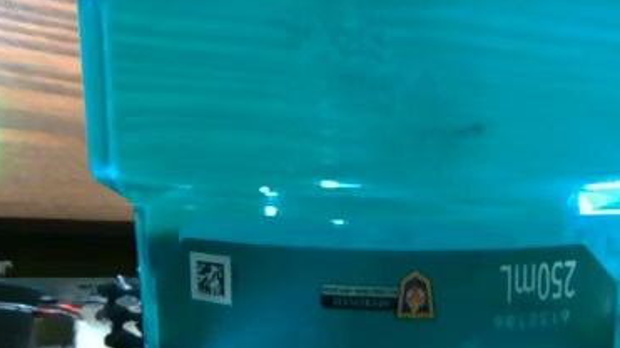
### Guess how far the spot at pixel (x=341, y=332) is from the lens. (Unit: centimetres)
About 6.3 centimetres from the camera.

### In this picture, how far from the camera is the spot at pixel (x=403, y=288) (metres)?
Looks like 0.061 metres.

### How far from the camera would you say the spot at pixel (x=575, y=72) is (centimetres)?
About 5.7 centimetres from the camera.

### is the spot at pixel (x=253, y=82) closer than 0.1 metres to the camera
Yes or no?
yes

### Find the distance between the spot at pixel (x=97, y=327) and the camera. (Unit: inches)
Maybe 11.0 inches.

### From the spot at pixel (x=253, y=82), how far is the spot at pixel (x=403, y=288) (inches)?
1.1 inches or so.

